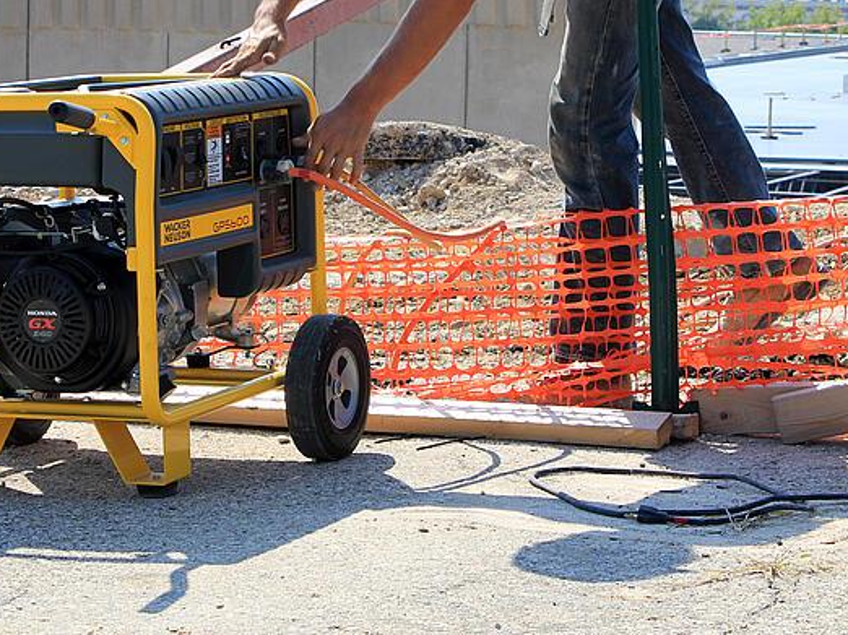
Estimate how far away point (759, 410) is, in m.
4.95
